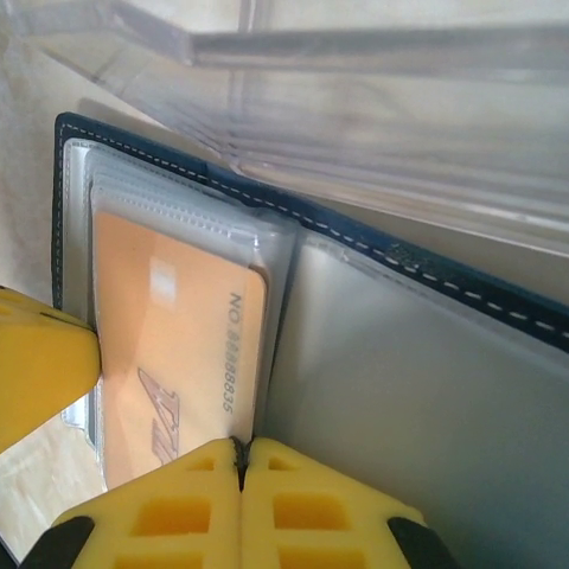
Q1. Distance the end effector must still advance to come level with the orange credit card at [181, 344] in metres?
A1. 0.015

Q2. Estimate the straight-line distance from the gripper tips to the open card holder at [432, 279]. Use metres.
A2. 0.052

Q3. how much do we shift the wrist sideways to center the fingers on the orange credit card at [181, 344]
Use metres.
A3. 0.013 left

